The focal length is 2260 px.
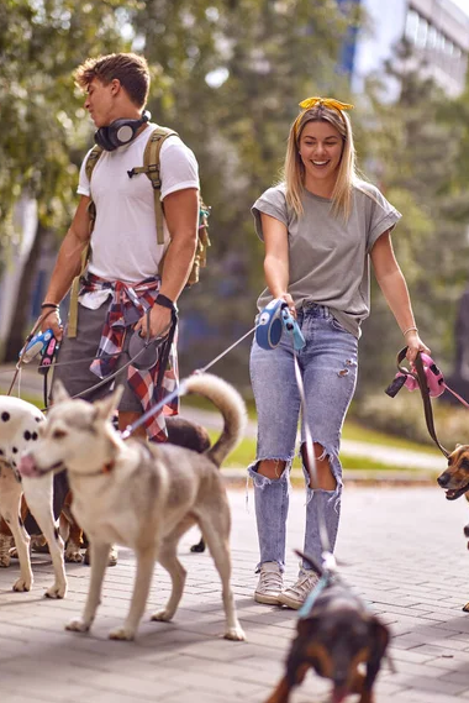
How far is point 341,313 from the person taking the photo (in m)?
11.7

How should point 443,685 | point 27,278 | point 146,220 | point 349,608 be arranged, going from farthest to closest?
point 27,278
point 146,220
point 443,685
point 349,608

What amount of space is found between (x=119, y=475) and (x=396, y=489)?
86.9 feet

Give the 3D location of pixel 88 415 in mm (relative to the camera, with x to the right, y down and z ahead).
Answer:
(-521, 229, 8064)

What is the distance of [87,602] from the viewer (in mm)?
9137

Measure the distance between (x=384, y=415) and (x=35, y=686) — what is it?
5281 centimetres

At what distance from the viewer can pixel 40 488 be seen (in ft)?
33.9

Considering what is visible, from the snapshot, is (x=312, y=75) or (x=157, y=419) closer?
(x=157, y=419)

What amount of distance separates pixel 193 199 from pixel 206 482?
2420 mm

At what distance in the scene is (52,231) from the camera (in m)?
50.2

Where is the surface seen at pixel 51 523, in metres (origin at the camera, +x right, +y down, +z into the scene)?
(-0.85, 0.80, 10.50)

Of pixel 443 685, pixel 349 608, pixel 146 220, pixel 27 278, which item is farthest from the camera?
pixel 27 278

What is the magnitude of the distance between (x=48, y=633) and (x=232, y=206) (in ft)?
159

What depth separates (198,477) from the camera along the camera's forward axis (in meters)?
9.13

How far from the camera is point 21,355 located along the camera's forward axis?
11.7m

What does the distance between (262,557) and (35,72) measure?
16.9 metres

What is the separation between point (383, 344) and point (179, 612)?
186 ft

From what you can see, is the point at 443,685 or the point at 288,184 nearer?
the point at 443,685

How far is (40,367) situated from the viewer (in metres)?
12.1

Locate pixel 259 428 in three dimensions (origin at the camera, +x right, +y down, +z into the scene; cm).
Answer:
(13, 41, 1200)

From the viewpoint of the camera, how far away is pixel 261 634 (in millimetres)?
9925

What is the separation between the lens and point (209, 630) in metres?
9.85
